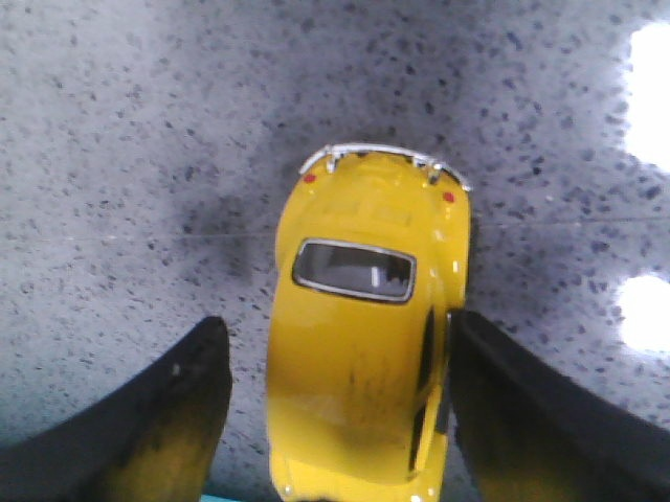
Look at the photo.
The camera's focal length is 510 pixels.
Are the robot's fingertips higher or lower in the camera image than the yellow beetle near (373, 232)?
Lower.
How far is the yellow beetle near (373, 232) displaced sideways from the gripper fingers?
Right: 0.8 cm.
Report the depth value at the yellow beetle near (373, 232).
10.9 cm.
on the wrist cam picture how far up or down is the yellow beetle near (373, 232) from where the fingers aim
Up: 3.3 cm.
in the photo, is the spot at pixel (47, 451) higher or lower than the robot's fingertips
Lower.
